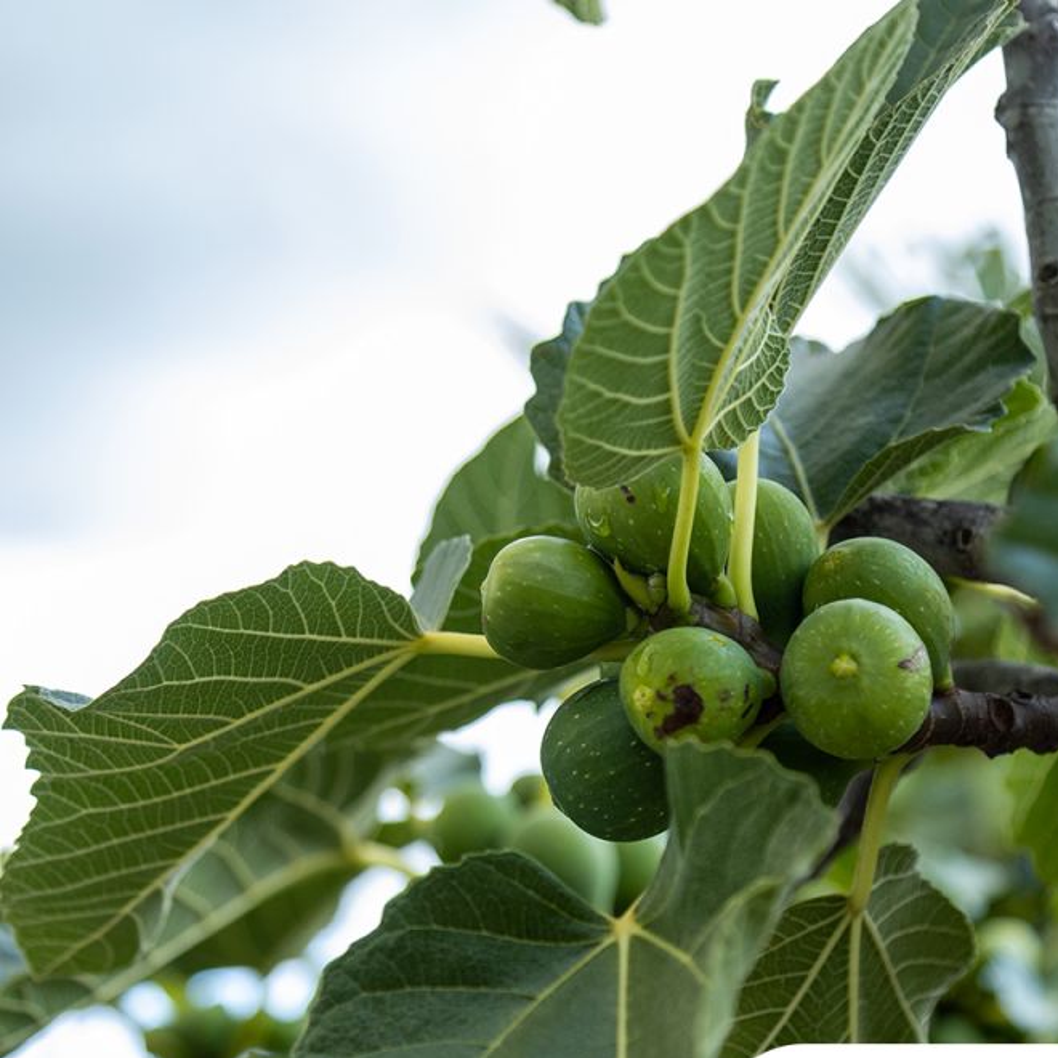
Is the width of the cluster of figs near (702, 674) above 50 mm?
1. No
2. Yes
2
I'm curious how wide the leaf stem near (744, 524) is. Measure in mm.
5 mm
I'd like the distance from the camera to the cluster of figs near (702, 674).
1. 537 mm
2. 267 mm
1
